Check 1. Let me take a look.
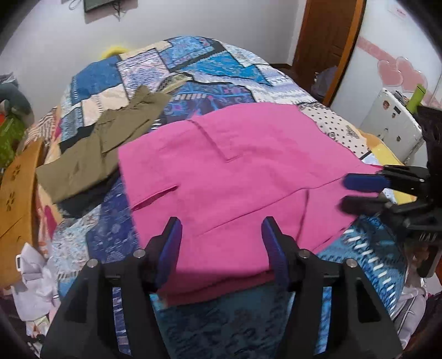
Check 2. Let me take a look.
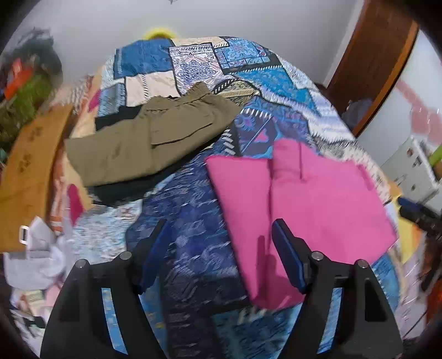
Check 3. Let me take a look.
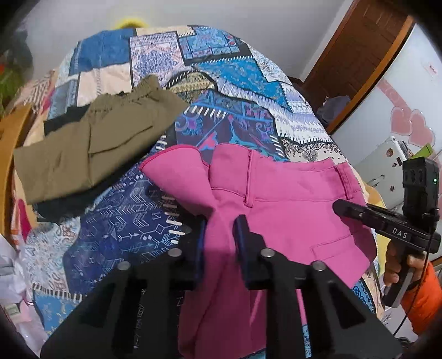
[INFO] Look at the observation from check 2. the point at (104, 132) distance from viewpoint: 11.7 inches
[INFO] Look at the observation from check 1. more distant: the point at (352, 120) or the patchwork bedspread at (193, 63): The point at (352, 120)
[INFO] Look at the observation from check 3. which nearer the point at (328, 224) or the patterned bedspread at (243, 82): The point at (328, 224)
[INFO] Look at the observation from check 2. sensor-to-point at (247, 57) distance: 20.4 inches
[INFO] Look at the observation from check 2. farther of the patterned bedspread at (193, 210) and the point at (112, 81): The point at (112, 81)
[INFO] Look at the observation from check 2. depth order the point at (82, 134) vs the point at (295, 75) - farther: The point at (295, 75)
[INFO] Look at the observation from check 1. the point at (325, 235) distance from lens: 4.3 inches
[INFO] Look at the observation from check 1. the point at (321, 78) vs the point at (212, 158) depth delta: 47.8 inches
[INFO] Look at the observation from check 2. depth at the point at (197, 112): 12.8 inches
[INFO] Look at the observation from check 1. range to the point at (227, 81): 13.2 inches
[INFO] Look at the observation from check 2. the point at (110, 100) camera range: 14.0 inches
